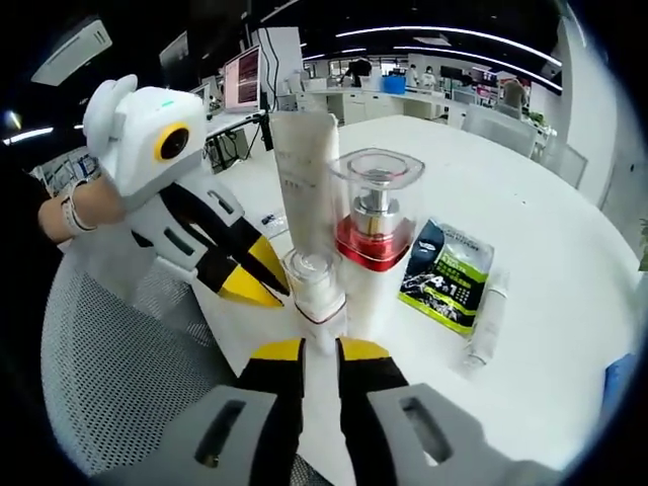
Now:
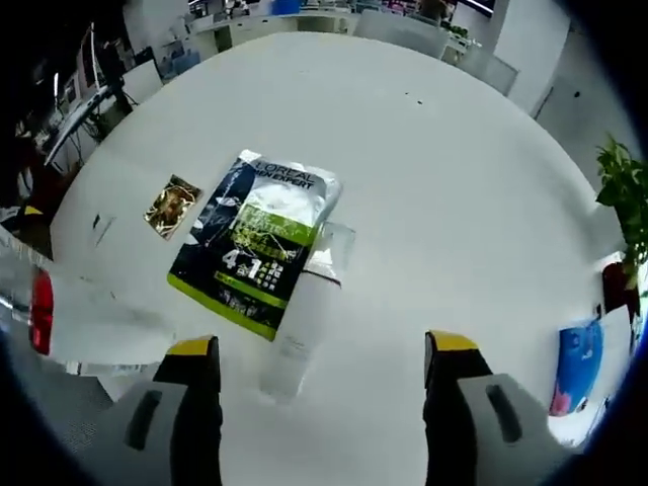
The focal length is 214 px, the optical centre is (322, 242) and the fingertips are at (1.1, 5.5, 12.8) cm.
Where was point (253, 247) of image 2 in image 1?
[451, 277]
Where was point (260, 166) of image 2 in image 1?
[445, 229]
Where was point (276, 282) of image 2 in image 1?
[466, 300]
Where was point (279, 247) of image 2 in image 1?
[466, 280]
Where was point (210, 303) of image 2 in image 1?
[422, 307]
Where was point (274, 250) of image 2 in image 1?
[463, 282]
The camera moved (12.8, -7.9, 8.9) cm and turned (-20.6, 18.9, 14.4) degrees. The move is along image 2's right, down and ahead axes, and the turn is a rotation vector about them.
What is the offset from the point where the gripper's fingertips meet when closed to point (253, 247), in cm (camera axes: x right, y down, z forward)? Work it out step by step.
In image 1: (451, 277)
Lens distortion: too large to triangulate
Estimated depth: about 16.7 cm
Right of the camera: about -5.6 cm
Down from the camera: about 0.4 cm
From the fingertips = (right, down, depth) - fingertips = (-5.6, 0.4, 16.7) - (1.1, 5.5, 12.8) = (-6.7, -5.1, 3.9) cm
Between the fingers? no
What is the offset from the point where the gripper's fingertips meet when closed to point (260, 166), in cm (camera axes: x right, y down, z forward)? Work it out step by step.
In image 1: (445, 229)
Lens distortion: too large to triangulate
Estimated depth: about 20.5 cm
Right of the camera: about -6.4 cm
Down from the camera: about -7.8 cm
From the fingertips = (right, down, depth) - fingertips = (-6.4, -7.8, 20.5) - (1.1, 5.5, 12.8) = (-7.5, -13.3, 7.7) cm
Between the fingers? no
